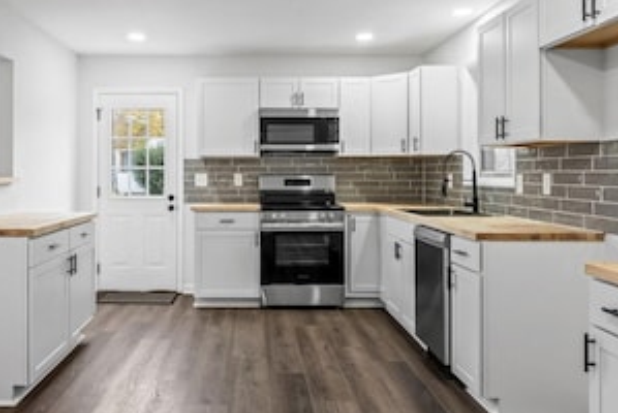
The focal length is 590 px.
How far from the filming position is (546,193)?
3.68 meters

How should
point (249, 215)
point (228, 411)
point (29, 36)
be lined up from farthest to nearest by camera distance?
point (249, 215)
point (29, 36)
point (228, 411)

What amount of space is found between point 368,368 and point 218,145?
2.60 meters

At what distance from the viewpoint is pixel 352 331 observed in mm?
4562

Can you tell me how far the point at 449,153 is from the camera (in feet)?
16.6

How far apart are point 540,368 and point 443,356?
0.63 metres

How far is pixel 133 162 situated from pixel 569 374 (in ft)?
13.9

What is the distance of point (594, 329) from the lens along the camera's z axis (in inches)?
83.7

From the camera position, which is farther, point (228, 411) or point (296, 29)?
point (296, 29)

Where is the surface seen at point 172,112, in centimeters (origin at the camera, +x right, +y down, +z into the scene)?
(-138, -95, 576)

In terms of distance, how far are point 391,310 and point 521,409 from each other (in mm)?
1905

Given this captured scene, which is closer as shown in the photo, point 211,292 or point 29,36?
point 29,36

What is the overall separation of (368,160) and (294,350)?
8.09ft

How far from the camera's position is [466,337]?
3298 millimetres

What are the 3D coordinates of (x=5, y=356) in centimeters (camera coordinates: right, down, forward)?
(-157, 77, 299)

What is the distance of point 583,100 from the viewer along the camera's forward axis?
3068 millimetres

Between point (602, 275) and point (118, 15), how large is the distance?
3647 millimetres

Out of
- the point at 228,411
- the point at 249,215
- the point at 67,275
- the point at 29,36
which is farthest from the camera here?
the point at 249,215

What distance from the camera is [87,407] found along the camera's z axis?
2980mm

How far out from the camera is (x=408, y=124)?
5314 mm

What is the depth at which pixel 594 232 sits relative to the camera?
3.07 metres

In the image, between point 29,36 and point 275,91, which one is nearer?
point 29,36

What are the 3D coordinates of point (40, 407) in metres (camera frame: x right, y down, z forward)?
(-1.36, 1.01, 2.96)
